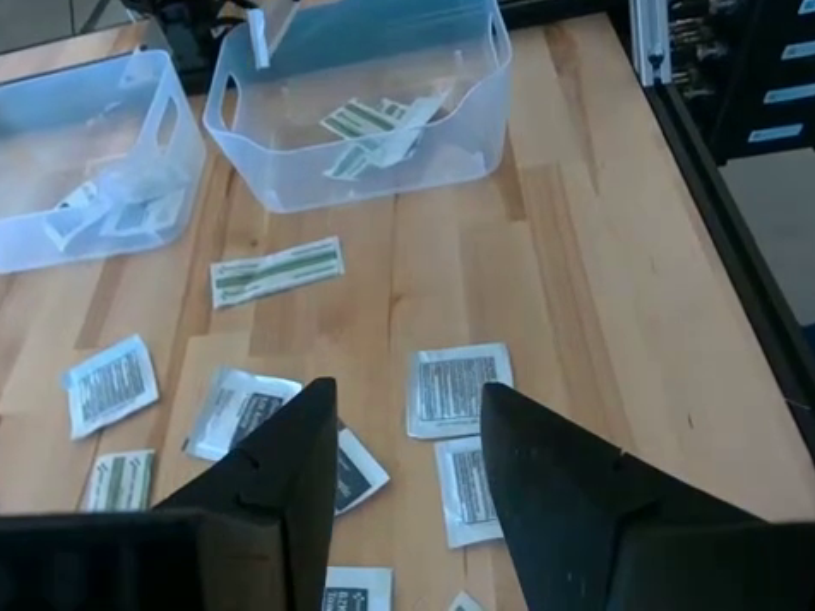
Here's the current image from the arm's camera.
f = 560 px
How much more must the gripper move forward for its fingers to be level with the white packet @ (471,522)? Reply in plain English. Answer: Depth-wise, along the approach, the white packet @ (471,522) lies in front of the fingers by 10.7 centimetres.
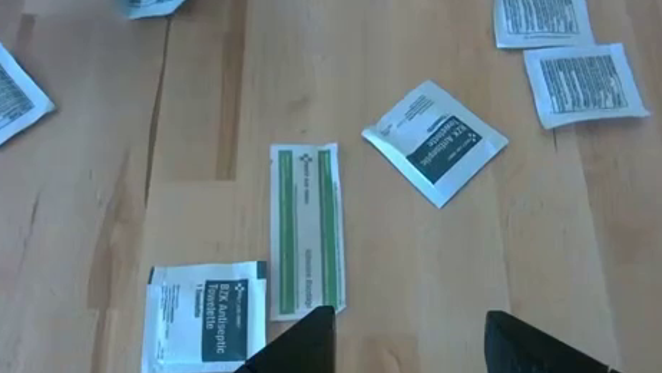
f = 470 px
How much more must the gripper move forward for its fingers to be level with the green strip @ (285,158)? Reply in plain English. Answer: Depth-wise, along the approach, the green strip @ (285,158) lies in front of the fingers by 14.1 centimetres.
